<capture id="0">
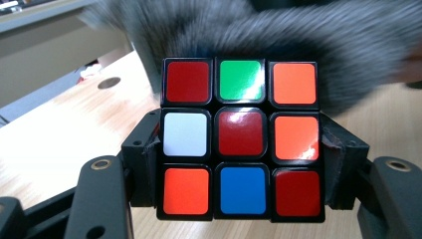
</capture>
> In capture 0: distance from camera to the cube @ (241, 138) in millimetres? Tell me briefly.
Depth: 81 millimeters.
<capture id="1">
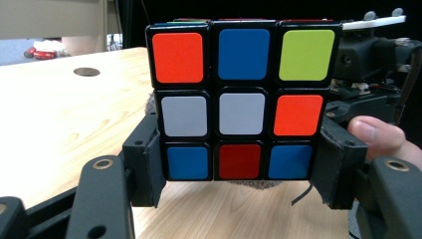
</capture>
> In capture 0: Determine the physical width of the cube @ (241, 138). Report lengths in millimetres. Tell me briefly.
It measures about 20 millimeters.
